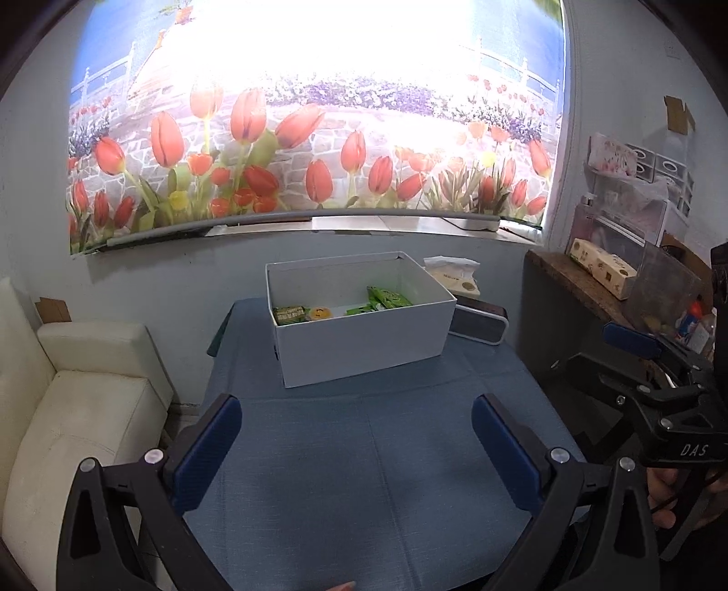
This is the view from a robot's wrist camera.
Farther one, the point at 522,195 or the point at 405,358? point at 522,195
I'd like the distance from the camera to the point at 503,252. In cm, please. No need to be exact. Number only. 76
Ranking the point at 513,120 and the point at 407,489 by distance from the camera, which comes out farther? point at 513,120
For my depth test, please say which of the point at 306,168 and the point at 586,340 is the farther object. point at 586,340
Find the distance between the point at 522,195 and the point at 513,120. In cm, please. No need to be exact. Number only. 24
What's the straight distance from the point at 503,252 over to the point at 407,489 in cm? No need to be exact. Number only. 73
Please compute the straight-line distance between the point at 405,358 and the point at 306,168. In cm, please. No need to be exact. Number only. 45
